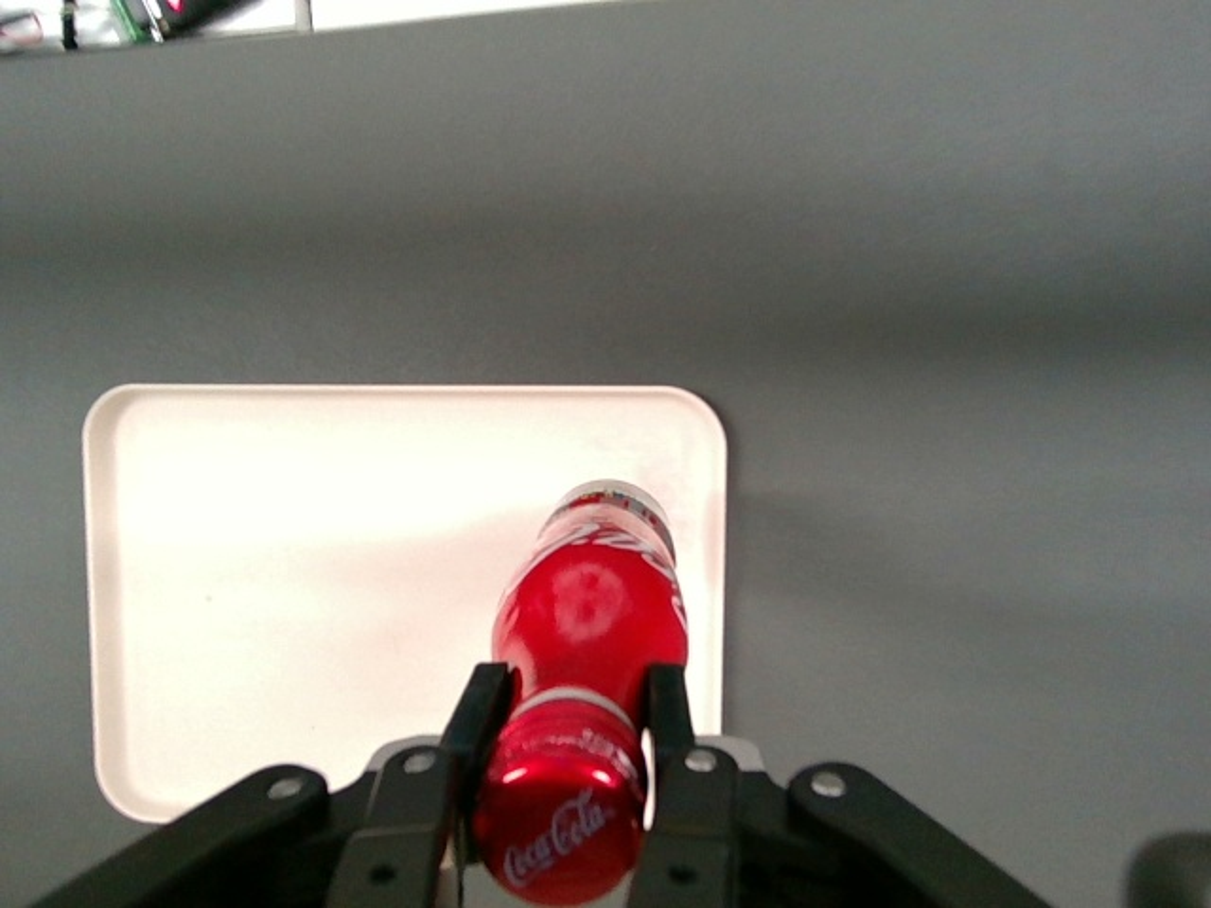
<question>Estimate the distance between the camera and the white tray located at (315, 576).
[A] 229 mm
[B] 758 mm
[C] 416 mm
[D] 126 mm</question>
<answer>C</answer>
